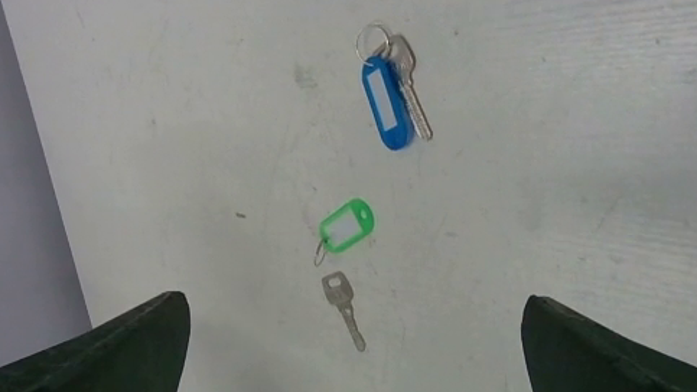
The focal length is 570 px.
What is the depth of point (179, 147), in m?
0.447
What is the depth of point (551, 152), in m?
0.236
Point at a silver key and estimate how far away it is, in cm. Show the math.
Location: (338, 291)
Endpoints: (330, 274), (366, 346)
Size in pixels = √((366 - 330)² + (346 - 274)²) = 80 px
Real size ≈ 5.1 cm
Distance = focal length × real size / size in pixels = 570 × 5.1 / 80 = 36.3 cm
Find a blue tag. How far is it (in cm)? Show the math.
Location: (380, 84)
Endpoints: (371, 56), (401, 148)
Size in pixels = √((401 - 371)² + (148 - 56)²) = 97 px
Real size ≈ 4.8 cm
Distance = focal length × real size / size in pixels = 570 × 4.8 / 97 = 28.2 cm
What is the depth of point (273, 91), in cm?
34.8
